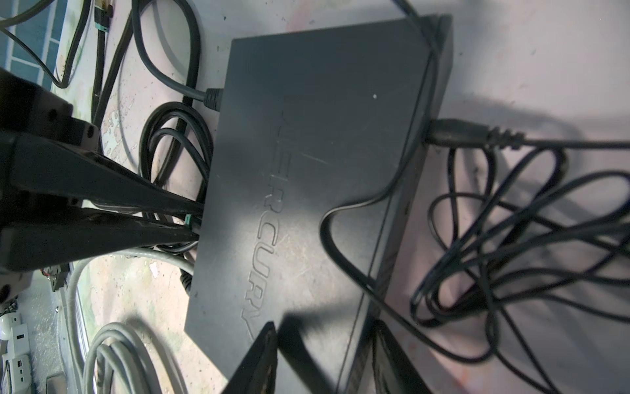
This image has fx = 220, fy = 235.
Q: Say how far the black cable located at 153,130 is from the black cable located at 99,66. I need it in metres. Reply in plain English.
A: About 0.210 meters, straight-line.
